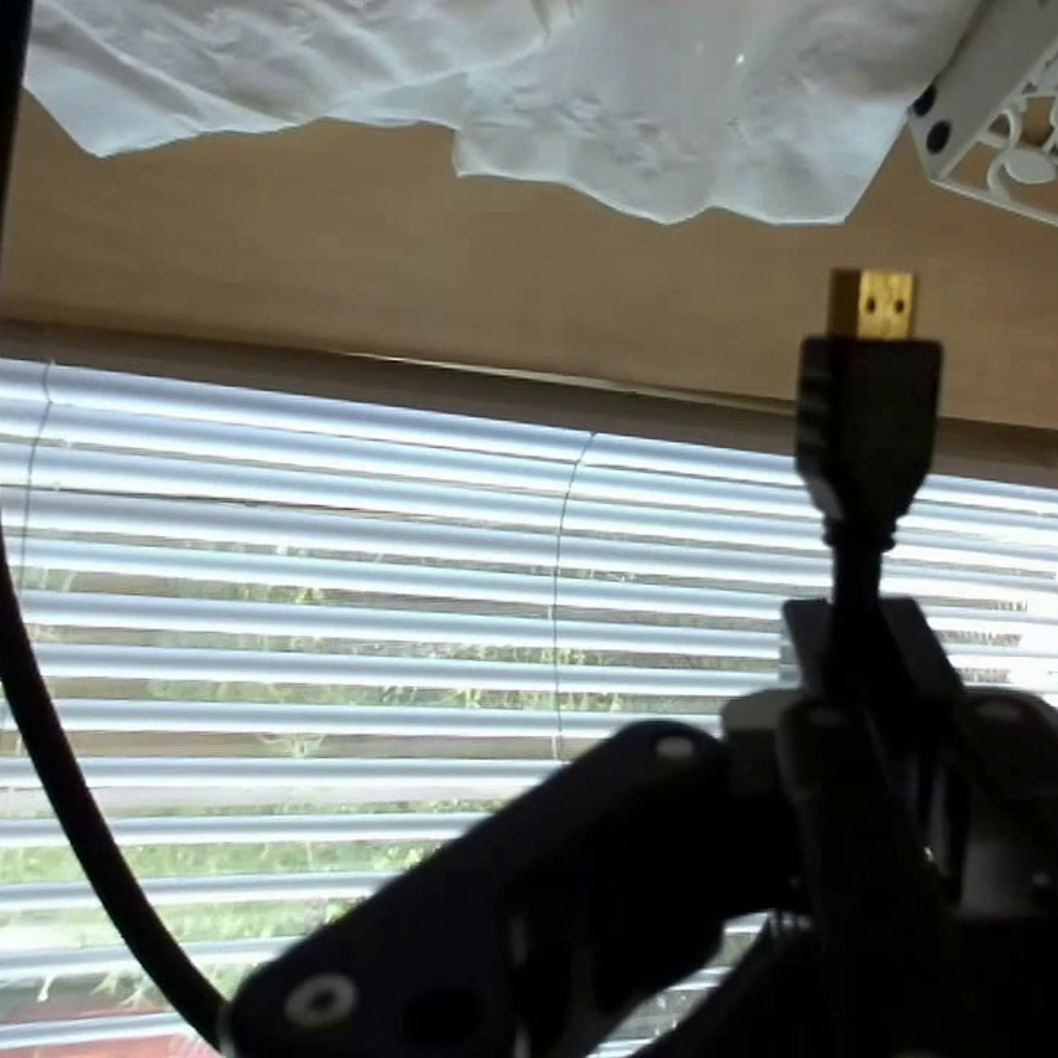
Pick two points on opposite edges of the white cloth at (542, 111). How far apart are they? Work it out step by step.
Real span ≈ 29.2 cm
Opposite edges: (50, 111), (904, 111)
Span in pixels = 904 − 50 = 854 px
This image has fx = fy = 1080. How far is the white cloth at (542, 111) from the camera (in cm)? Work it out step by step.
Depth = focal length × real span ÷ span in pixels = 1080 × 29.2 ÷ 854 = 36.9 cm
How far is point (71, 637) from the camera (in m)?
0.435
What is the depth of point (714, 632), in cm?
53.9
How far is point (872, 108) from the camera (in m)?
0.391
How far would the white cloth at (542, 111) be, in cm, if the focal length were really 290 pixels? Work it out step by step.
Depth = focal length × real span ÷ span in pixels = 290 × 29.2 ÷ 854 = 9.9 cm
